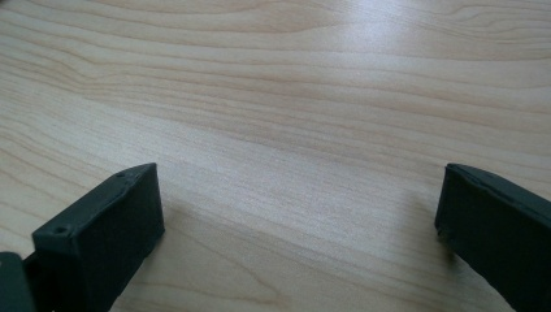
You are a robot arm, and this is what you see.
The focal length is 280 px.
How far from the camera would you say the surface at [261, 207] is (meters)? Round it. 0.11 meters
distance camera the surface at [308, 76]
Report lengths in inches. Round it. 5 inches
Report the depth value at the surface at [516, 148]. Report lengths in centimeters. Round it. 11 centimeters
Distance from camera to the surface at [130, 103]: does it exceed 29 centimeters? No
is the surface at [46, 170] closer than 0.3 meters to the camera Yes
